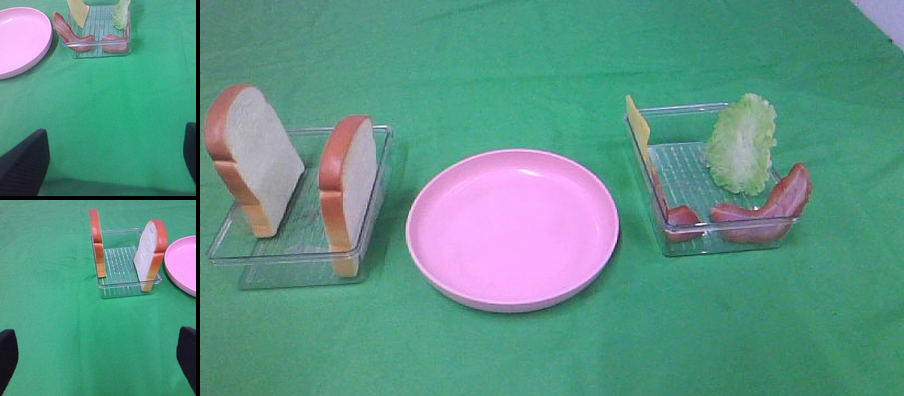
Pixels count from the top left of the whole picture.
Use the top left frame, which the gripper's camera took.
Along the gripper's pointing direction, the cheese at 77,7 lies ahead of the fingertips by 42.2 cm.
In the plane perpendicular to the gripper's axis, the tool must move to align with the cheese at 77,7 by 7.0 cm to the left and 6.1 cm up.
